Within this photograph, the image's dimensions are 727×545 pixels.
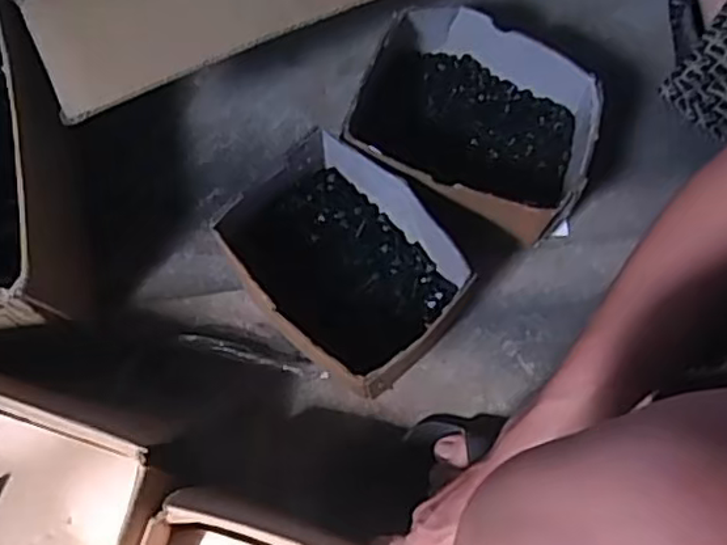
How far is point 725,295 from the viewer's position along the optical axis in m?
0.434

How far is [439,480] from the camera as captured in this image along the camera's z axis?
0.657 meters

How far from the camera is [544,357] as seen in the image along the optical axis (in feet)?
2.299

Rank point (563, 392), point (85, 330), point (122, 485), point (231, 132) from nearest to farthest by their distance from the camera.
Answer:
point (563, 392), point (122, 485), point (85, 330), point (231, 132)

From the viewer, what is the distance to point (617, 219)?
0.734m

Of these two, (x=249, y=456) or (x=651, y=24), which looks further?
(x=651, y=24)

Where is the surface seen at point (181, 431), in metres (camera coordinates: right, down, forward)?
(-0.157, 0.137, 0.659)

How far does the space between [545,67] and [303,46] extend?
0.248 meters

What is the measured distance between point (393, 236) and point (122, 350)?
0.263 m

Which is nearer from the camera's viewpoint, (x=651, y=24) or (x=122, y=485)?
(x=122, y=485)

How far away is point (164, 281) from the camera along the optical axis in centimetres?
71.1

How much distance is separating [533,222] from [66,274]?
0.404 metres

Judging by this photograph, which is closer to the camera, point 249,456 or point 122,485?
point 122,485

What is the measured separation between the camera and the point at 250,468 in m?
0.685

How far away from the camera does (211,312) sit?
0.709m

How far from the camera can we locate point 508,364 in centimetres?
69.9

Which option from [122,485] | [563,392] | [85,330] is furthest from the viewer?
[85,330]

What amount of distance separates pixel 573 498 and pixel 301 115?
59.4 cm

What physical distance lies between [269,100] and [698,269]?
1.598 feet

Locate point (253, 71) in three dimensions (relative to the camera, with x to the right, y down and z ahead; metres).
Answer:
(-0.113, -0.207, 0.788)

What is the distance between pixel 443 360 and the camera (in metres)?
0.694

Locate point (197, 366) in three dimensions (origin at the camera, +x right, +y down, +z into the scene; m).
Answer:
(-0.150, 0.084, 0.688)

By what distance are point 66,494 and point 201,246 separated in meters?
0.251
